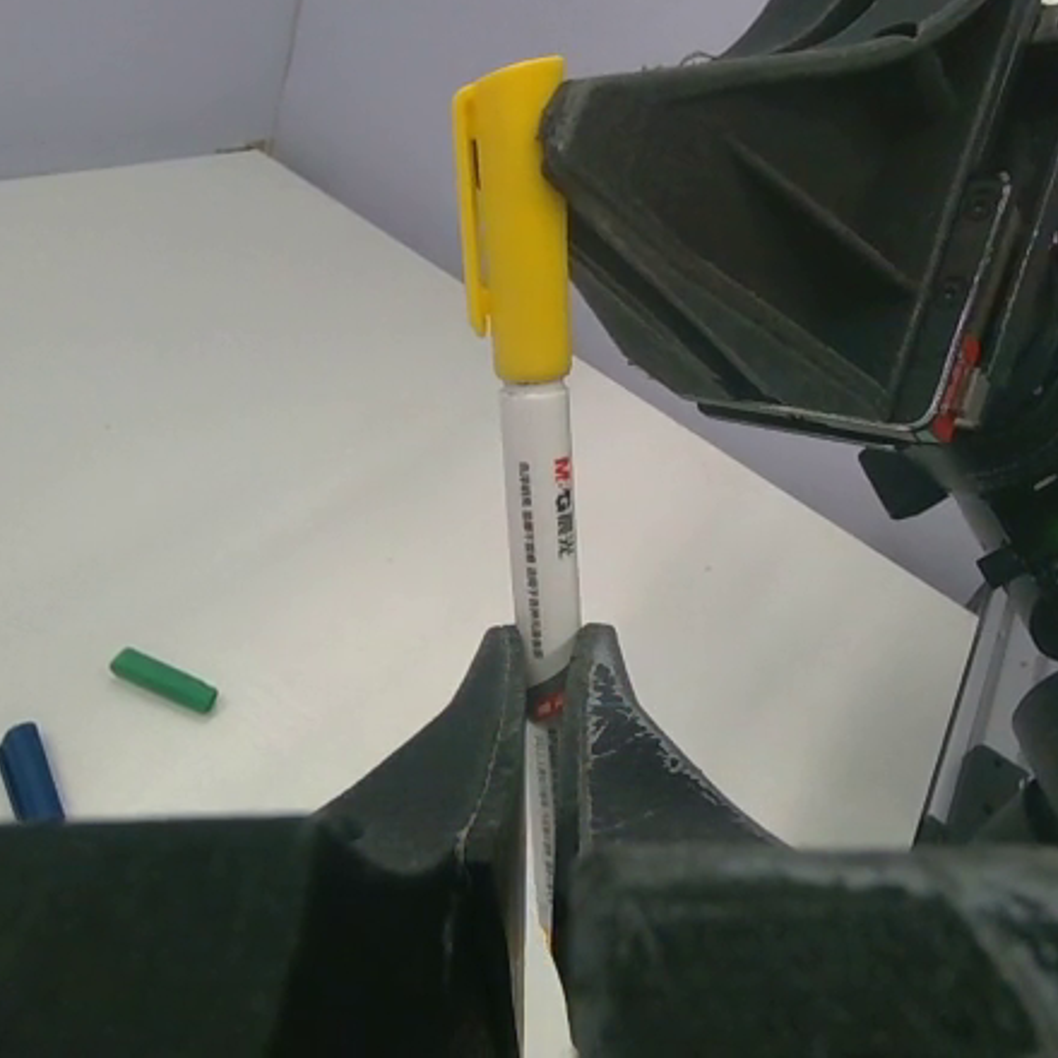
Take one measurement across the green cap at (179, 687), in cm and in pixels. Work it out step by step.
Real span ≈ 4.3 cm
Edges: (116, 658), (214, 704)
Span in the image = √((214 - 116)² + (704 - 658)²) = 108 px
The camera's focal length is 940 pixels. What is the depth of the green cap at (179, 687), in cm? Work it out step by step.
Distance from the camera = focal length × real span / span in the image = 940 × 4.3 / 108 = 37.4 cm
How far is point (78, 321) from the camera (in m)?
0.549
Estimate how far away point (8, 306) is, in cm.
53.4
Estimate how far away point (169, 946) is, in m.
0.032
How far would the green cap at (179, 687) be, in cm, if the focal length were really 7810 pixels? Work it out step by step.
Distance from the camera = focal length × real span / span in the image = 7810 × 4.3 / 108 = 311.0 cm
